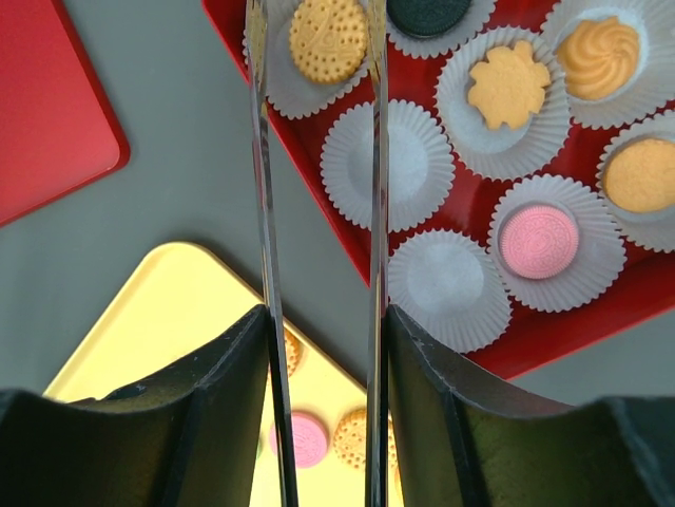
> From the camera's view, if a tape measure were pulled out from the gripper to reach the orange swirl, which way would it extend, left or right?
right
> If some code reports x(the tan round patterned cookie located at column 327, row 41) > x(the round orange cookie located at column 638, row 180) for this photo, which way across the image, right or left, does its x-axis run?
left
> From the camera's view, which side of the round orange cookie located at column 638, row 180 should you push, left or right, to slide it toward the tan round patterned cookie located at column 327, row 41?
right
